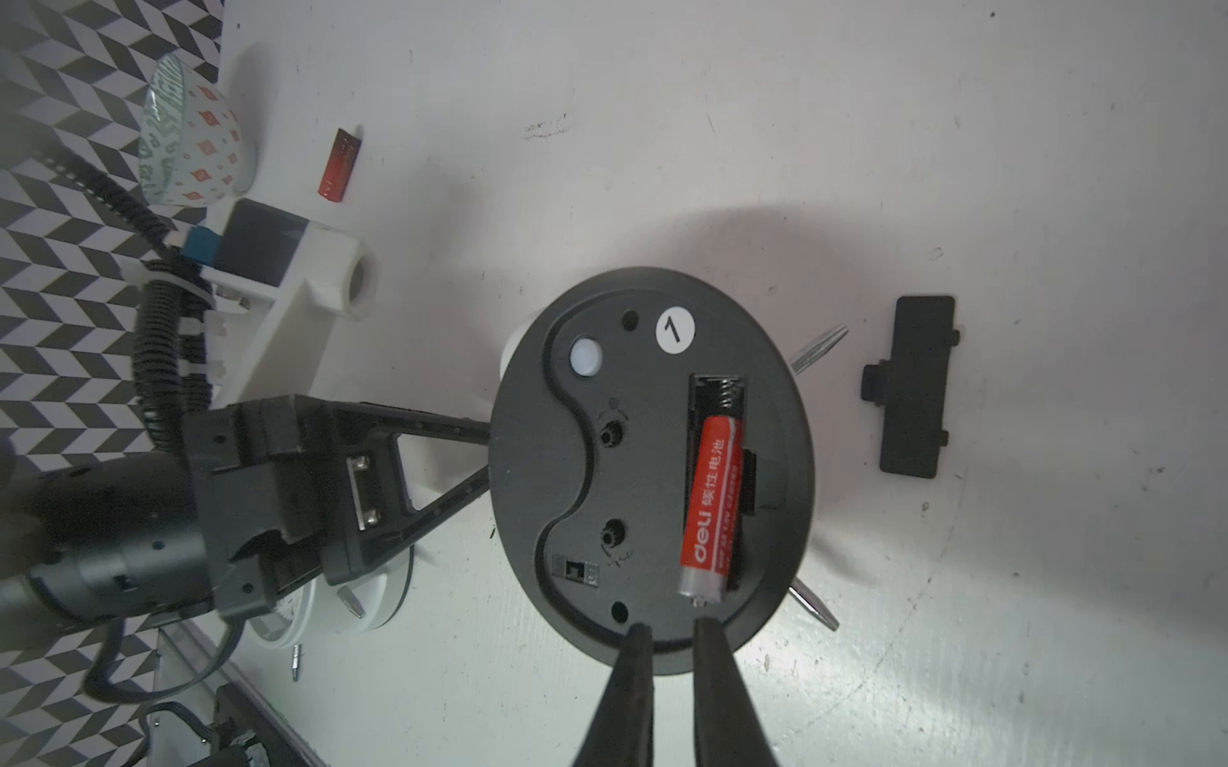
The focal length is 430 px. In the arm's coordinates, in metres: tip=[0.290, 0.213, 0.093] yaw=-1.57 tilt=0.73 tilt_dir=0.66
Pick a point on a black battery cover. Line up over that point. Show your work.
Black battery cover: pixel (916, 385)
Spot straight below the gripper: (684, 608)
Error right in the image ≈ 0.059 m
Error up in the image ≈ 0.060 m
Image right, in the arm's axes = (cos(yaw), sin(yaw)) = (cos(-1.57), sin(-1.57)) = (0.001, -1.000)
Image up, in the arm's axes = (-sin(yaw), cos(yaw)) = (1.000, 0.001)
Move = error right * image right + error up * image up = 0.059 * (0.001, -1.000) + 0.060 * (1.000, 0.001) = (0.060, -0.059) m
Target = tip + move = (0.290, 0.213) + (0.060, -0.059) = (0.350, 0.154) m
Length of the move = sqrt(0.060^2 + (-0.059)^2) = 0.084 m
Lined up before the move (within 0.02 m)? 0.084 >= 0.02, so no
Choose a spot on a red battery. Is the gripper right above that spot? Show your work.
Red battery: pixel (710, 505)
Spot straight below the gripper: (684, 608)
Error right in the image ≈ 0.007 m
Error up in the image ≈ 0.026 m
Image right, in the arm's axes = (cos(yaw), sin(yaw)) = (cos(-1.57), sin(-1.57)) = (0.001, -1.000)
Image up, in the arm's axes = (-sin(yaw), cos(yaw)) = (1.000, 0.001)
Move = error right * image right + error up * image up = 0.007 * (0.001, -1.000) + 0.026 * (1.000, 0.001) = (0.026, -0.007) m
Target = tip + move = (0.290, 0.213) + (0.026, -0.007) = (0.316, 0.206) m
Length of the move = sqrt(0.026^2 + (-0.007)^2) = 0.027 m
Lined up (within 0.02 m)? 0.027 >= 0.02, so no
